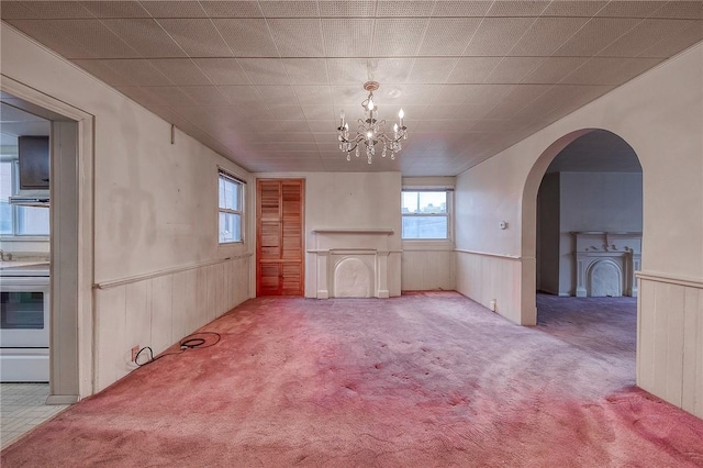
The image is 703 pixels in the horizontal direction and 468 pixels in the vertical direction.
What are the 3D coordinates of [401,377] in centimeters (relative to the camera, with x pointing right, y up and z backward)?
(41, -118, -234)

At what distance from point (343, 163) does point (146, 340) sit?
3515 mm

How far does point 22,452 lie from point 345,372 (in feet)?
6.38

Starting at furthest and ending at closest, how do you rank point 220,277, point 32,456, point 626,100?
point 220,277, point 626,100, point 32,456

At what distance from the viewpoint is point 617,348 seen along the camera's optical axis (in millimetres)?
2939

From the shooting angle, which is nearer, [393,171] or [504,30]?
[504,30]

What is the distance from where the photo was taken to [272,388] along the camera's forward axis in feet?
7.12

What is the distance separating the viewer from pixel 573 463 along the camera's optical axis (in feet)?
4.76

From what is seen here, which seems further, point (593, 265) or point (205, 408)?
point (593, 265)

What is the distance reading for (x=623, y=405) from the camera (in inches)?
76.0

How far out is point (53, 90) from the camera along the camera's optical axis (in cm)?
186

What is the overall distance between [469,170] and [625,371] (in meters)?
3.65

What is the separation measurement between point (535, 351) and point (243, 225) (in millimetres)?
4612

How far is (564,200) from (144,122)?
6.88 meters

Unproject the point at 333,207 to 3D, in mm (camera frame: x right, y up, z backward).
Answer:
(-347, 515, -5426)

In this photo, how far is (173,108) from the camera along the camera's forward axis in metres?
2.67

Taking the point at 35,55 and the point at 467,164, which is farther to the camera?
the point at 467,164

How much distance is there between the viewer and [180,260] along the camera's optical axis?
3.22 meters

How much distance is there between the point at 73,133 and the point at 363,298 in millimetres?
4383

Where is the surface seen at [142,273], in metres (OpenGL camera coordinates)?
(-1.92, -0.36, -2.60)

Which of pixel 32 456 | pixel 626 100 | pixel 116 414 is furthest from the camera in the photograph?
pixel 626 100

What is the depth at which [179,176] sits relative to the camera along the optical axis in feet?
10.6

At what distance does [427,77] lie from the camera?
2.14 meters
